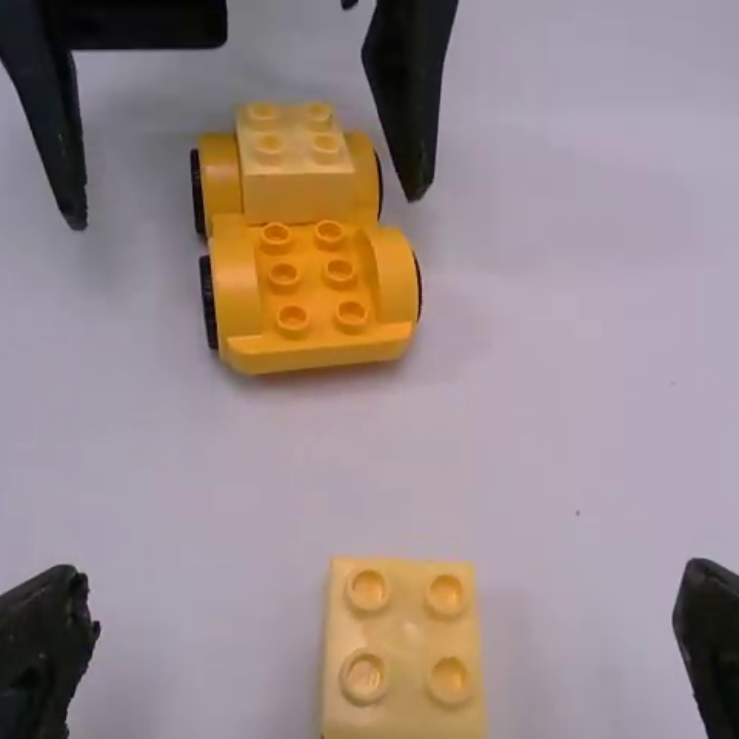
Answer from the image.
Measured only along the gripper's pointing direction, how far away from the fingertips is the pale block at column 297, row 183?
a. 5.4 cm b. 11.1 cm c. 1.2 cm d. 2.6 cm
b.
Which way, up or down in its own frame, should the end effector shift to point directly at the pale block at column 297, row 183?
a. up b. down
a.
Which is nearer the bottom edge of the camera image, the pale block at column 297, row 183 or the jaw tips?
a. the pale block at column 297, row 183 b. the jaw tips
b.
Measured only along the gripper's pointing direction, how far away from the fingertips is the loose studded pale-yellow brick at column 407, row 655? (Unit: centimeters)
1.5 cm
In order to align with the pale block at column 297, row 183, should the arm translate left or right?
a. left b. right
a.
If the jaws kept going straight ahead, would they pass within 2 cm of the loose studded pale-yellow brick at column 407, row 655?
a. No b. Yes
a.
